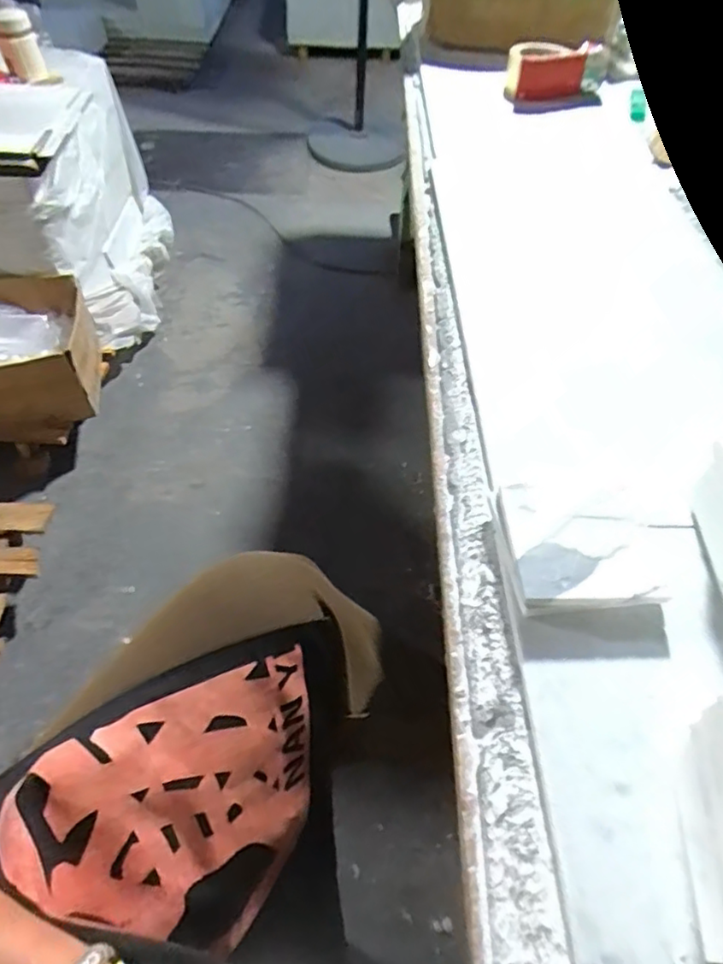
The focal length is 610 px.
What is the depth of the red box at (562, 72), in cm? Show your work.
Endpoints: (506, 71), (606, 71)
Actual size ≈ 15.8 cm
Size in pixels = 606 − 506 = 100 px
Depth = focal length × actual size ÷ size in pixels = 610 × 15.8 ÷ 100 = 96.4 cm
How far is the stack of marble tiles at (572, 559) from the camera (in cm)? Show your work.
Endpoints: (507, 550), (656, 551)
Actual size ≈ 10.8 cm
Size in pixels = √((656 − 507)² + (551 − 550)²) = 149 px
Depth = focal length × actual size ÷ size in pixels = 610 × 10.8 ÷ 149 = 44.2 cm
